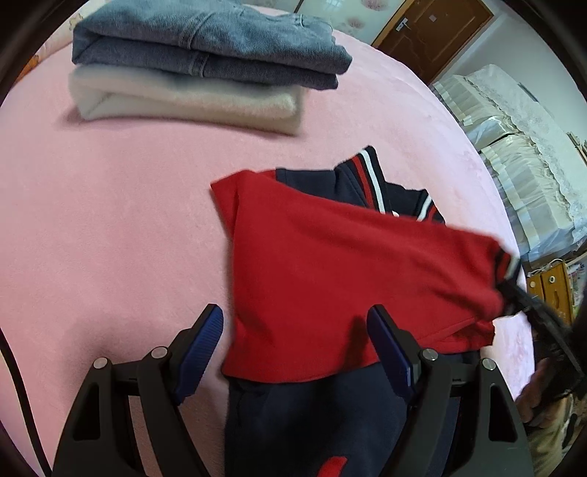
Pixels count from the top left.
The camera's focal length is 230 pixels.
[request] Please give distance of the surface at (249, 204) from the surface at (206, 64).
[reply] about 0.135 metres
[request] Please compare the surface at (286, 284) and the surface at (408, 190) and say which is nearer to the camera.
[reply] the surface at (286, 284)
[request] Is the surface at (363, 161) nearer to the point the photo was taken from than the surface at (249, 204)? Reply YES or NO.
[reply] NO
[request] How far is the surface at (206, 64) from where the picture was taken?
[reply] about 0.130 metres
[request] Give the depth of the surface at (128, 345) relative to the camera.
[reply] about 0.092 metres
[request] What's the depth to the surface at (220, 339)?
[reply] about 0.115 metres
